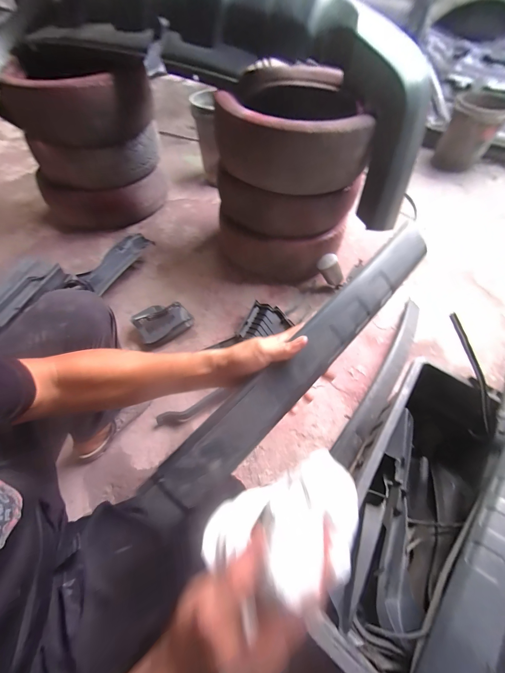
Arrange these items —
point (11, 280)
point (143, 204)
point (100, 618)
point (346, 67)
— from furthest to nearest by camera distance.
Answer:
point (143, 204) > point (11, 280) > point (346, 67) > point (100, 618)

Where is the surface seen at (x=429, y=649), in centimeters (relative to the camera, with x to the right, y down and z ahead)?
(25.4, 44.9, 36.0)

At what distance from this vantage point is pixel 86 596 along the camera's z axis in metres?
0.333

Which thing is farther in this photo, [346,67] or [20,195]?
[20,195]

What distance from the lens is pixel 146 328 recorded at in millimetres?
899

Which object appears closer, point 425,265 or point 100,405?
point 100,405

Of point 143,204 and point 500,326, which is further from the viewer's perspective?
point 143,204

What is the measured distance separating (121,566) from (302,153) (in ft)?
3.214

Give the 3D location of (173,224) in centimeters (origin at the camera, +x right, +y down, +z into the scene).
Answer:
(-41.5, -59.2, 132.5)

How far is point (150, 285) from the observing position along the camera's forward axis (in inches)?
42.51

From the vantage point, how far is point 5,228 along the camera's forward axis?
124.4cm

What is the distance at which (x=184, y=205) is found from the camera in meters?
1.401

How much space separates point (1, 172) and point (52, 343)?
2.072 meters

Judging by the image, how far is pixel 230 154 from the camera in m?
0.815

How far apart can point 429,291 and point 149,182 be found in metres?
1.368

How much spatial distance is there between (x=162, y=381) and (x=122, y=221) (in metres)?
1.216

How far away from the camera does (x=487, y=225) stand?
130.0 cm

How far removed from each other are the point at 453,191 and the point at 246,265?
138.1 cm

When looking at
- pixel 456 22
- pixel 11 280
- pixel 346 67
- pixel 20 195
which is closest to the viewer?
pixel 346 67

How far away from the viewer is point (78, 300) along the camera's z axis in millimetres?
435

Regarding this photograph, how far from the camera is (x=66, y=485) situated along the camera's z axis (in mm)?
672

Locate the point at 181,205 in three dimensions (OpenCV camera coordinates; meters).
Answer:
(-0.396, -0.732, 1.399)

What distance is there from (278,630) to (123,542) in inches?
12.09
